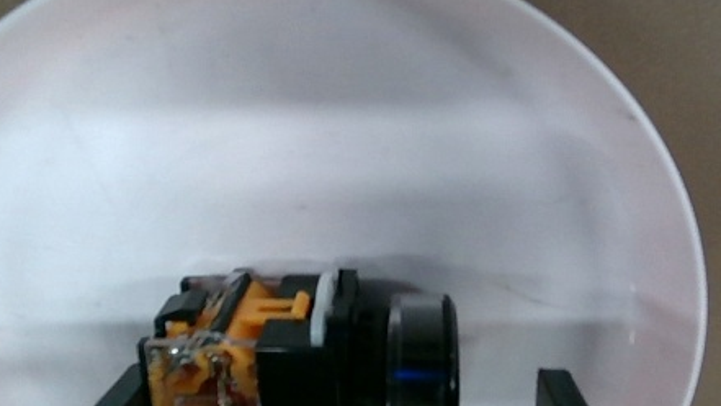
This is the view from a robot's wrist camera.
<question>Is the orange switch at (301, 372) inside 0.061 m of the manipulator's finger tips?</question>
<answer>Yes</answer>
